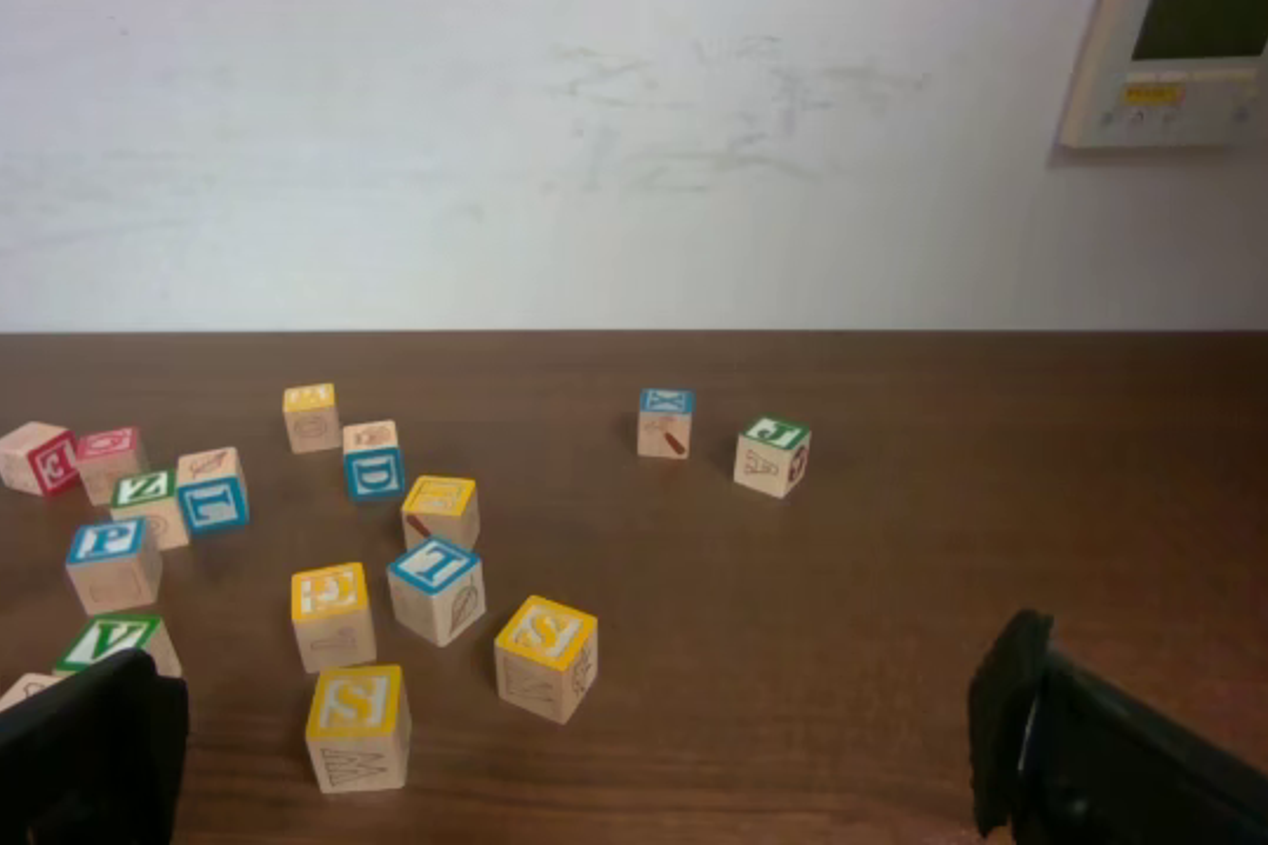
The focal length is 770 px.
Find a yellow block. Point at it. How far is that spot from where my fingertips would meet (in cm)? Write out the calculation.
Where the fingertips would meet: at (537, 699), depth ≈ 9.5 cm
Yellow block: at (549, 631), depth ≈ 29.4 cm
Ahead = object depth − fingertip depth = 29.4 − 9.5 = 19.9 cm
Right of the fingertips ≈ 0.4 cm
Down from the fingertips ≈ 4.7 cm
Distance = √(ahead² + right² + down²) = √(19.9² + 0.4² + 4.7²) = 20.5 cm
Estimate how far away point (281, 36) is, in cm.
55.3
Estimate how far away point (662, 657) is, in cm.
33.3
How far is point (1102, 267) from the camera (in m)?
0.604
